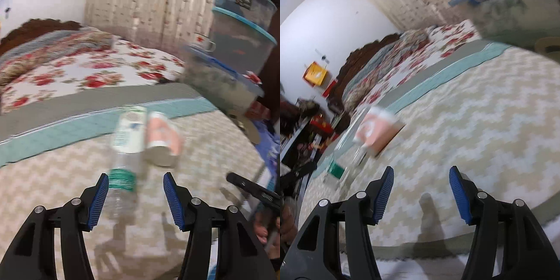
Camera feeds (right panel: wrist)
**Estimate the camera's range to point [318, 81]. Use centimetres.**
157.8 cm

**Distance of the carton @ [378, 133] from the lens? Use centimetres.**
22.1 cm

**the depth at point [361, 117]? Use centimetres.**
26.1 cm

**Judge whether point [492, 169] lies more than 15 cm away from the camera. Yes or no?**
No

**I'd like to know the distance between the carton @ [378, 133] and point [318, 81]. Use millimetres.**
2326 mm

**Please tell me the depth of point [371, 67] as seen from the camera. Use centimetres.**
164.5 cm

